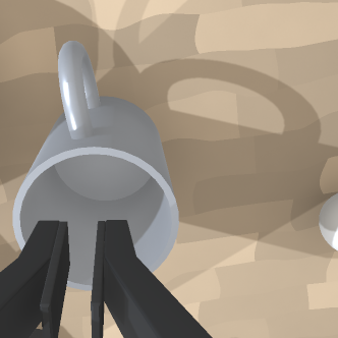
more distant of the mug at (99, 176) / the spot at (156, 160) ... The mug at (99, 176).
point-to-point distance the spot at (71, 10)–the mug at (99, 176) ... 0.097 meters.
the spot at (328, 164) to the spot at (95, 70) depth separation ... 0.039 meters.
